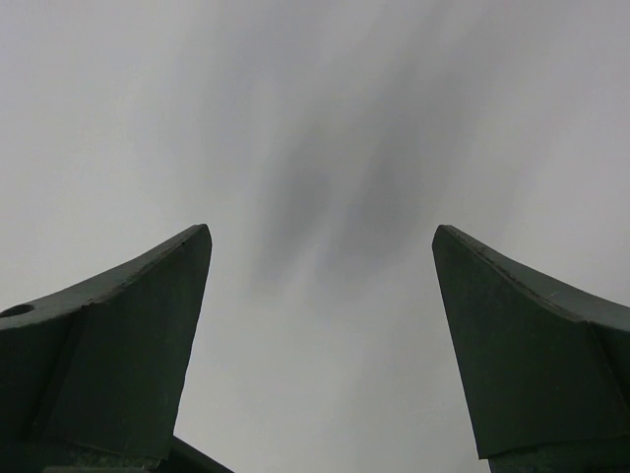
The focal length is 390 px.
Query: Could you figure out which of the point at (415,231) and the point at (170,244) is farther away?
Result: the point at (415,231)
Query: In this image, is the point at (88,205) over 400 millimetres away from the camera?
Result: no
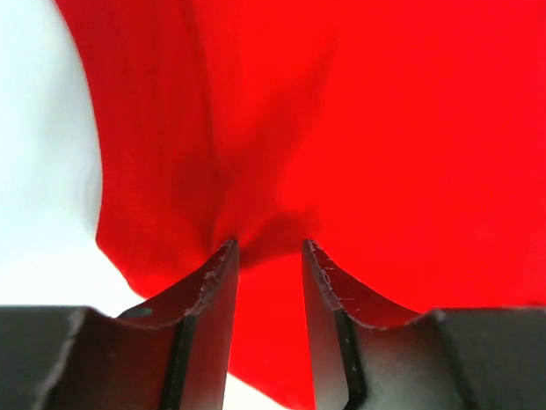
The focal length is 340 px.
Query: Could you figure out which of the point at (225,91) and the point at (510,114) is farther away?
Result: the point at (510,114)
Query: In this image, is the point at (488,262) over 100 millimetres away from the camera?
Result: yes
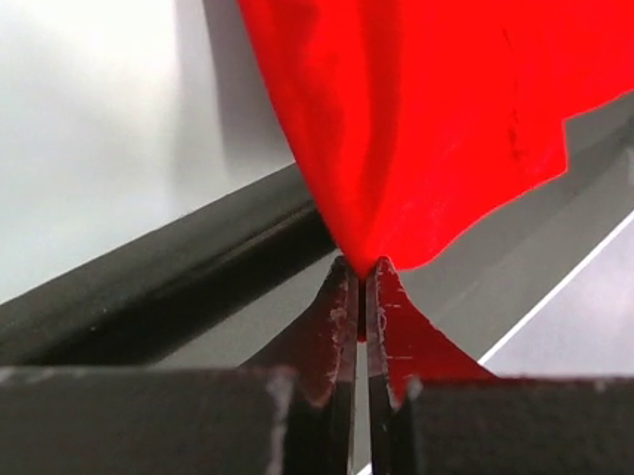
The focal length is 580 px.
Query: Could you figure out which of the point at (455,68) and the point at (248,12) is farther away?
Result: the point at (455,68)
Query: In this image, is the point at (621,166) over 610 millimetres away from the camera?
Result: no
